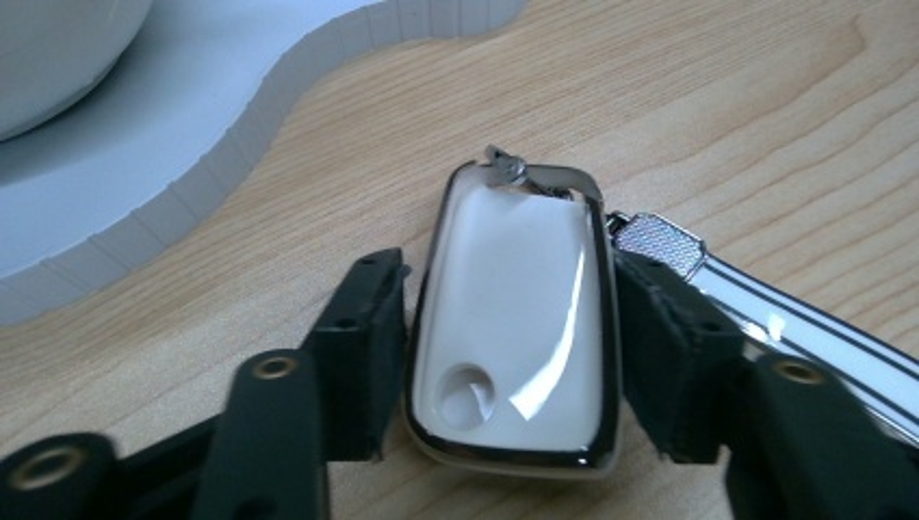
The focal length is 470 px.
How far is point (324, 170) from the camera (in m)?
0.13
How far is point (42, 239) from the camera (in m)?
0.11
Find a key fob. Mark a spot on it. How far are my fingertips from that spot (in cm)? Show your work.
Where the fingertips would meet: at (499, 291), depth ≈ 11.4 cm
Key fob: at (512, 388), depth ≈ 7.6 cm
Forward = object depth − fingertip depth = 7.6 − 11.4 = -3.8 cm
Right of the fingertips ≈ -0.1 cm
Down from the fingertips ≈ 1.3 cm
Distance = √(forward² + right² + down²) = √((-3.8)² + (-0.1)² + 1.3²) = 4.0 cm
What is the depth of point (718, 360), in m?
0.07
